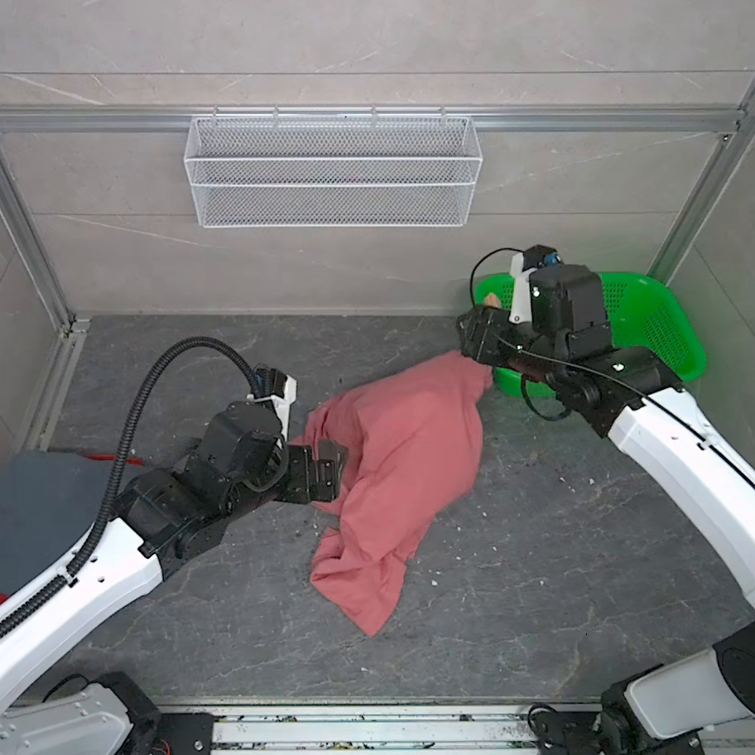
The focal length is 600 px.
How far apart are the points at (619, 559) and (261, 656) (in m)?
0.551
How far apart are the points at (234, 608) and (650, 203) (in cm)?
97.3
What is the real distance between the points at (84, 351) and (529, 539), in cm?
88.1
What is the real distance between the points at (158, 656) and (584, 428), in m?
0.779
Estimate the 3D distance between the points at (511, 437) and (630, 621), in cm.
32.7
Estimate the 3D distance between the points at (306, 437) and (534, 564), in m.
0.409
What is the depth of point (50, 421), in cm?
109.3
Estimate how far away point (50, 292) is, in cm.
120.1
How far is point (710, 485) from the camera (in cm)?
47.3
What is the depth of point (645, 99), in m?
0.939
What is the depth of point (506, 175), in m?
1.025
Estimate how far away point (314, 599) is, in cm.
87.0
